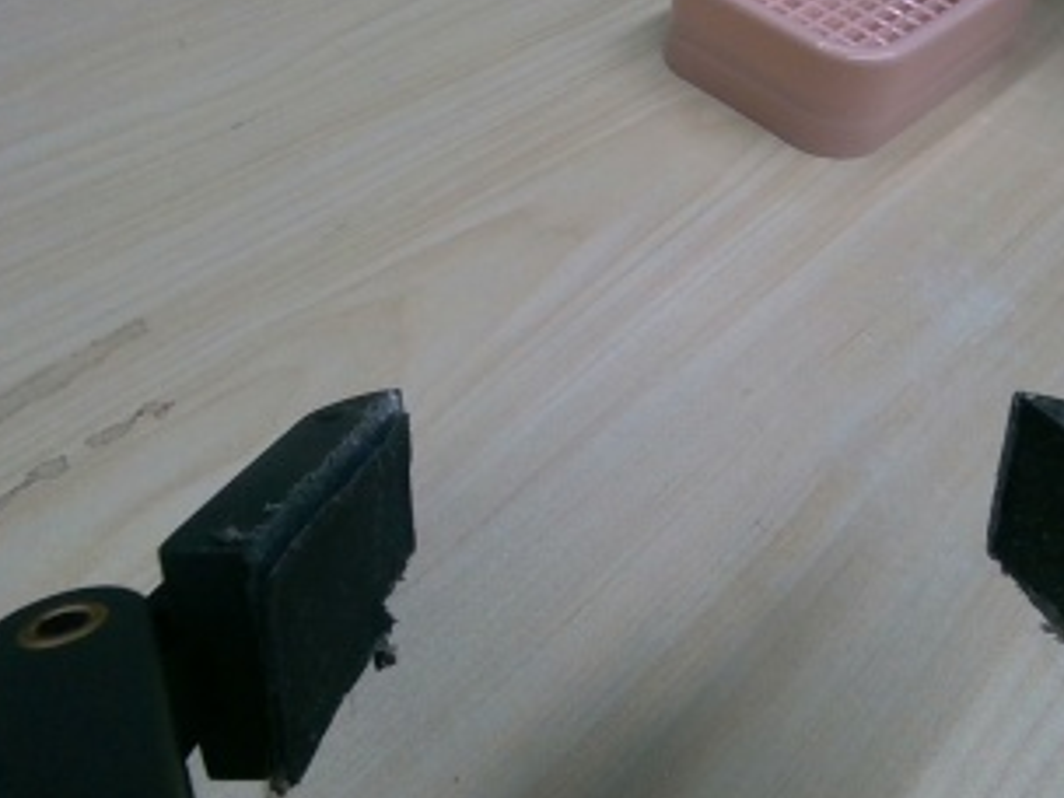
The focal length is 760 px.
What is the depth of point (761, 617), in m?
0.16
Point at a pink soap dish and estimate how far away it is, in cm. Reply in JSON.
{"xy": [831, 47], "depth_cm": 22.0}
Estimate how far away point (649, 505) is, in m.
0.17
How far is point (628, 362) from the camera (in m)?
0.19
